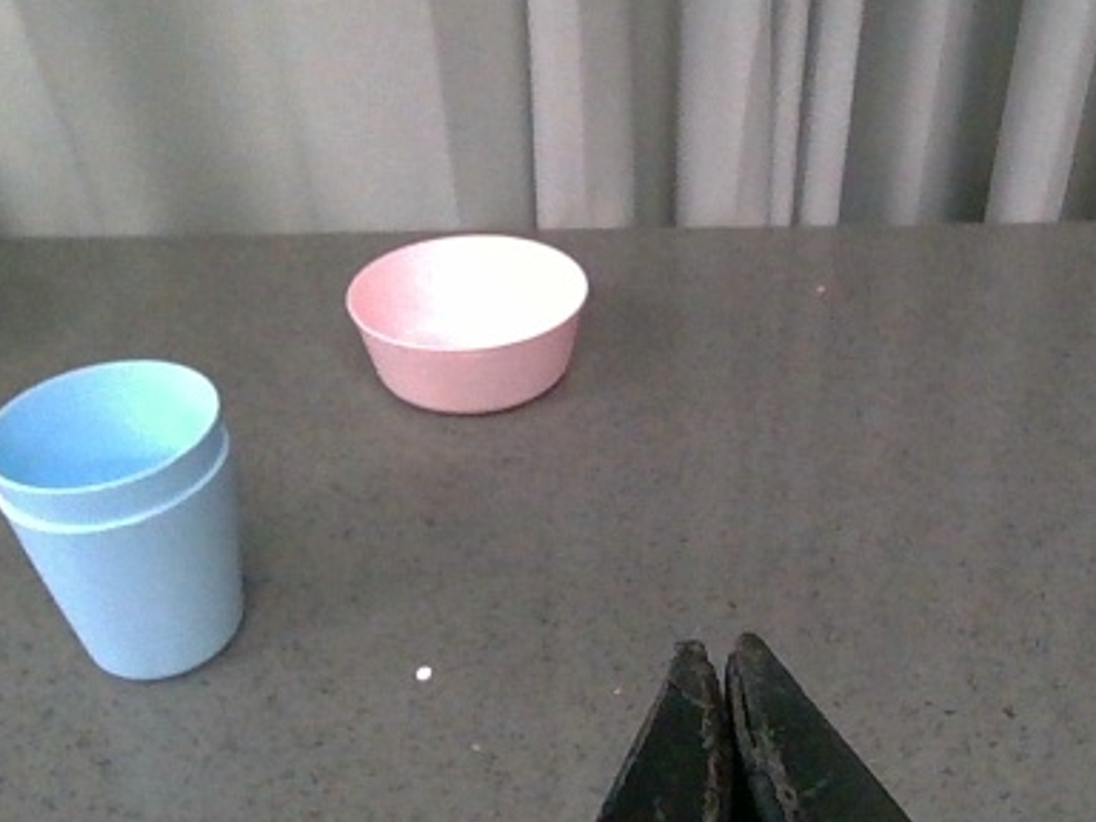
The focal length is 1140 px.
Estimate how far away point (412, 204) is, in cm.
74.0
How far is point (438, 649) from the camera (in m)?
0.425
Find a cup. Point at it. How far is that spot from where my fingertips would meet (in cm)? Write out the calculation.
Where the fingertips would meet: pixel (715, 668), depth ≈ 10.0 cm
Cup: pixel (107, 458), depth ≈ 41.8 cm
Forward = object depth - fingertip depth = 41.8 - 10.0 = 31.8 cm
Right of the fingertips ≈ -20.0 cm
Down from the fingertips ≈ -0.6 cm
Straight-line distance = √(forward² + right² + down²) = √(31.8² + (-20.0)² + (-0.6)²) = 37.6 cm
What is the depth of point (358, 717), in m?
0.397
